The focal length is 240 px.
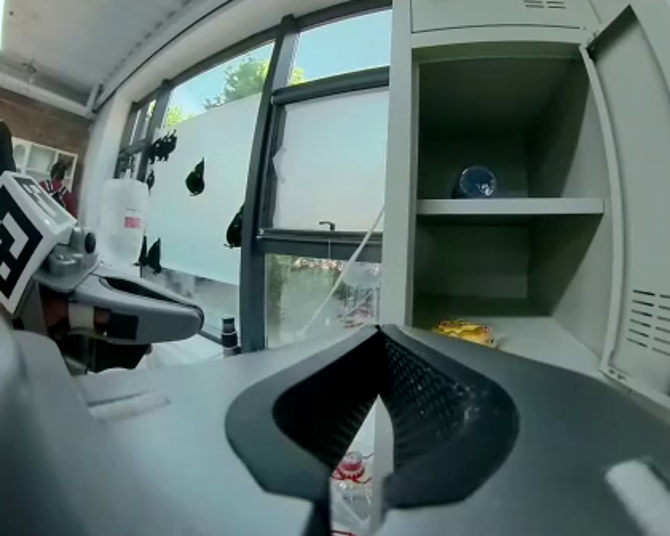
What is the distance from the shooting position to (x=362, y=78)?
932 mm

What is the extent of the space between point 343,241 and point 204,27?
197.3 cm

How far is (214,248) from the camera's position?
1.552 metres

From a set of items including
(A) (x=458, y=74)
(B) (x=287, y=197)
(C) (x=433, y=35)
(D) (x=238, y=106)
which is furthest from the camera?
(D) (x=238, y=106)

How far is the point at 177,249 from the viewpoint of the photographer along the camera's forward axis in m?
1.792

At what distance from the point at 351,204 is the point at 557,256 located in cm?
85.9

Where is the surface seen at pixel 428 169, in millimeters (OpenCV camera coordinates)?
(254, -266, 589)

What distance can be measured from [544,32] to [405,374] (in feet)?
1.328

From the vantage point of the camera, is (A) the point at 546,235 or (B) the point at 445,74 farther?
(A) the point at 546,235

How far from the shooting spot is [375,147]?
3.259 ft

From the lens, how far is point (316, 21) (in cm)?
106.9

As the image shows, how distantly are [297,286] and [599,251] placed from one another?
4.002ft

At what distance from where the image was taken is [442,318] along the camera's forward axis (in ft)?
1.465

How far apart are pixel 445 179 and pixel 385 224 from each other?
42.8cm

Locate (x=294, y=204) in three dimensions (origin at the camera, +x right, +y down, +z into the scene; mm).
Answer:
(-215, -315, 1219)

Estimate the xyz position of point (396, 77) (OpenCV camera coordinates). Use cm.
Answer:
(7.1, -24.3, 24.0)

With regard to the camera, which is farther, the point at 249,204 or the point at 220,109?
the point at 220,109

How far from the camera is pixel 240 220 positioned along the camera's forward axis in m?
1.353

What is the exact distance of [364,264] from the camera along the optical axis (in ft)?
3.661

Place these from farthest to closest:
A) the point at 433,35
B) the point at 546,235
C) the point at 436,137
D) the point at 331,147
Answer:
the point at 331,147, the point at 436,137, the point at 546,235, the point at 433,35

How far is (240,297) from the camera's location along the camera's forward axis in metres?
1.358

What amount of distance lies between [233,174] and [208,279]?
73.1cm

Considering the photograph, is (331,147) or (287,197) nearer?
(331,147)
